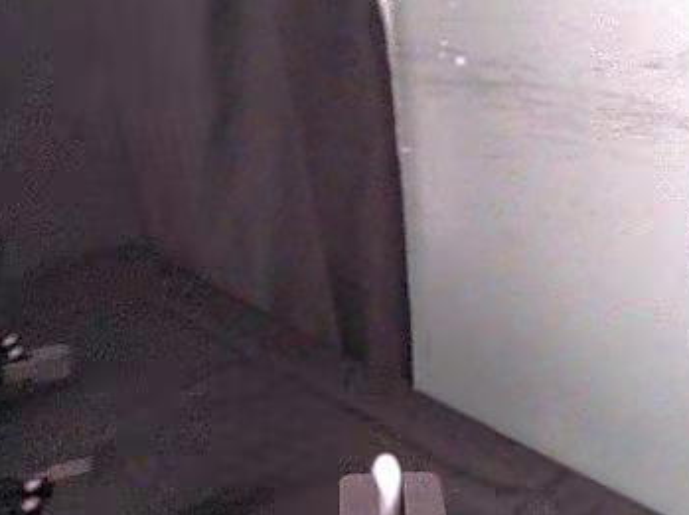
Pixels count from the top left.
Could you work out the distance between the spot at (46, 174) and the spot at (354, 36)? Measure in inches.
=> Roughly 14.5 in in a straight line.
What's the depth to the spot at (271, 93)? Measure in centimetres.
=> 88.2 cm.
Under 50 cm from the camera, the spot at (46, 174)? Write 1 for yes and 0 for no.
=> 0
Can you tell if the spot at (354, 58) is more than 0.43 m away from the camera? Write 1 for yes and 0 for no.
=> 1
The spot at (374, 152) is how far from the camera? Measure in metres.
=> Its depth is about 0.901 m.
